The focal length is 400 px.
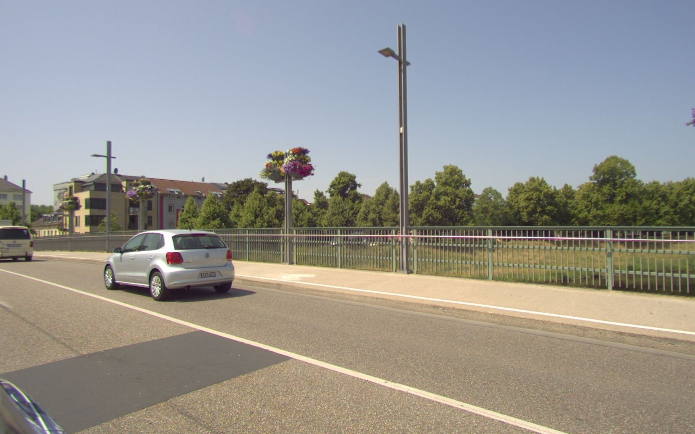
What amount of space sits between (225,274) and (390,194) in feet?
234

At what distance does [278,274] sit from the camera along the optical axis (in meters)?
11.8

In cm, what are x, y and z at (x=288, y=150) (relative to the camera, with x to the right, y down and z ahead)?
(-208, -230, 1413)

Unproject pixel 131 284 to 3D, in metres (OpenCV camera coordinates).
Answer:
(-4.69, 1.43, 8.71)

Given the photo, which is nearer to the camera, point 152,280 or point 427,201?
point 152,280

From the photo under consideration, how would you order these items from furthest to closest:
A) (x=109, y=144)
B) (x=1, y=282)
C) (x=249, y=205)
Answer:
(x=249, y=205), (x=109, y=144), (x=1, y=282)

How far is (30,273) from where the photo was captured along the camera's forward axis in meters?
13.9

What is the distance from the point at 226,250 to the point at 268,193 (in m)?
64.5

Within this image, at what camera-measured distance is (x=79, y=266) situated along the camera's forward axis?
1799 cm

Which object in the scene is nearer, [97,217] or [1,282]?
[1,282]

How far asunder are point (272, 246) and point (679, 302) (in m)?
11.9

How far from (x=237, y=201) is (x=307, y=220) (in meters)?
14.2

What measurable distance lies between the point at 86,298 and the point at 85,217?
224ft

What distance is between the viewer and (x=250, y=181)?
74812mm

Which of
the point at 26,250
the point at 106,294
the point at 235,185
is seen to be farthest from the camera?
the point at 235,185

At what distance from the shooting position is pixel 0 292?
9392mm

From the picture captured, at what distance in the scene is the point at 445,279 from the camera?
33.1ft

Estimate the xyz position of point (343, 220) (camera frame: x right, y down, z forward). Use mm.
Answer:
(-556, 500, 67543)

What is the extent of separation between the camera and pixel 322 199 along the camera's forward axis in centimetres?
7698

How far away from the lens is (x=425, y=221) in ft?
252

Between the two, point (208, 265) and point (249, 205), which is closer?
point (208, 265)

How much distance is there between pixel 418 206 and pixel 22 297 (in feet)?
243

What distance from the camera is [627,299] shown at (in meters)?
7.24
